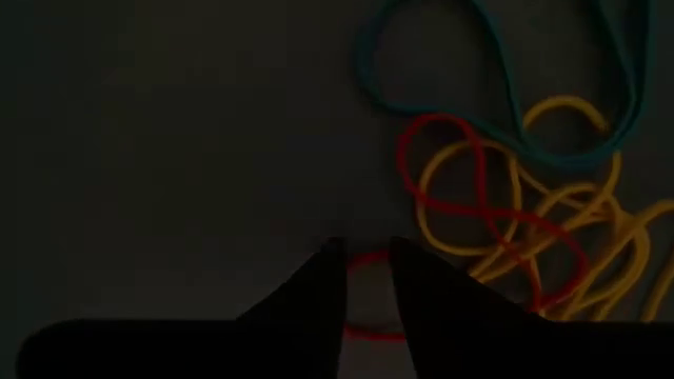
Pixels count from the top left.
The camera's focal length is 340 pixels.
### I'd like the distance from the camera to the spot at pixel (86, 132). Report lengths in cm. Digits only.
9.5

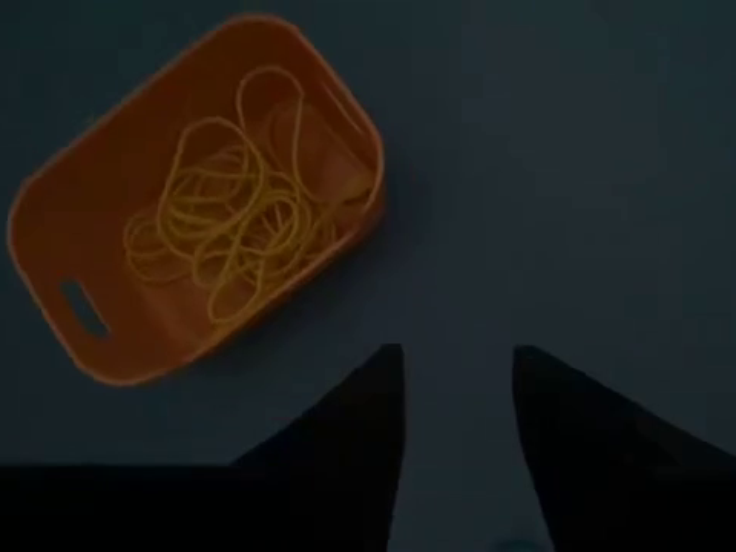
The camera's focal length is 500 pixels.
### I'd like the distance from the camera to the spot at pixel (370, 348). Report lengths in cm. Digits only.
24.8

